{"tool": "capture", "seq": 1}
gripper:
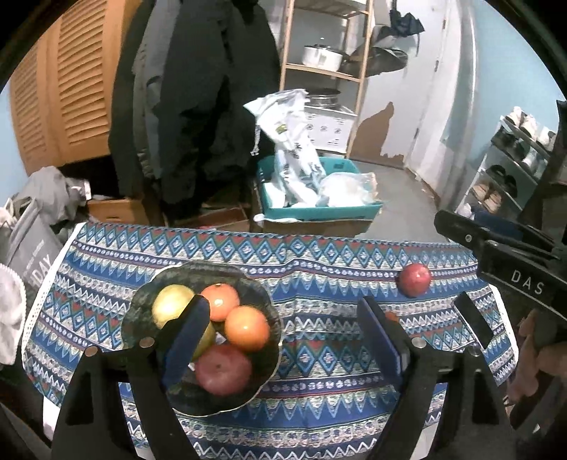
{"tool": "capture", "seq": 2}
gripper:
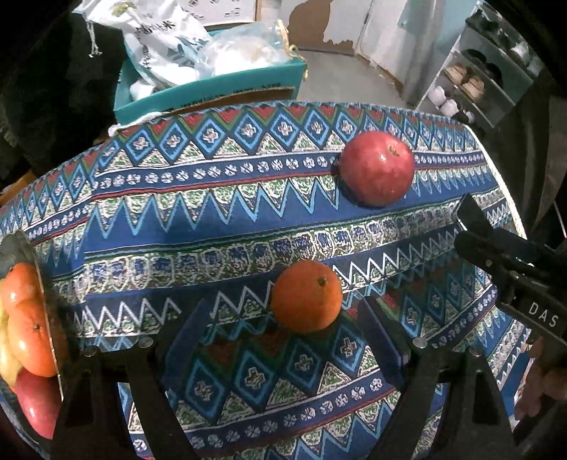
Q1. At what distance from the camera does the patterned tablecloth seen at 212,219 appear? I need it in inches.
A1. Maybe 6.4 inches.

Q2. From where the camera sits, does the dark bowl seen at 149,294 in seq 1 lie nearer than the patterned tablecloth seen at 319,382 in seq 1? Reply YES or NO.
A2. NO

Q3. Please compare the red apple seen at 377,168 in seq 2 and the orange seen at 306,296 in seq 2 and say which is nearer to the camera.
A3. Closer: the orange

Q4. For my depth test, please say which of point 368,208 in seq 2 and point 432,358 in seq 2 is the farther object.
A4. Point 368,208 in seq 2 is deeper.

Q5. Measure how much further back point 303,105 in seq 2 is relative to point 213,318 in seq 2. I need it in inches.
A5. Close to 2.8 inches.

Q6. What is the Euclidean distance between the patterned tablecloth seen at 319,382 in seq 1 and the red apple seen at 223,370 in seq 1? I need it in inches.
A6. 5.1 inches

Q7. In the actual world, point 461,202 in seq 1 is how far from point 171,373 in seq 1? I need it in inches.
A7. roughly 56.6 inches

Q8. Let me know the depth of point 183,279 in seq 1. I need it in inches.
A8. 13.6 inches or so.

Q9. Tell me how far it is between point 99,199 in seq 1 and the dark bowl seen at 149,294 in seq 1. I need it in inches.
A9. 29.3 inches

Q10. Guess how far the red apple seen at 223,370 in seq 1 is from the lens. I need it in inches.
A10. 8.4 inches from the camera.

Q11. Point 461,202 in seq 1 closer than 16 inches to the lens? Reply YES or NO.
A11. NO

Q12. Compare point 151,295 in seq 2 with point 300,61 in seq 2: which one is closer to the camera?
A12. Point 151,295 in seq 2 is closer to the camera.

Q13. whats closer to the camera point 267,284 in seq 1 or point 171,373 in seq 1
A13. Point 171,373 in seq 1 is nearer.

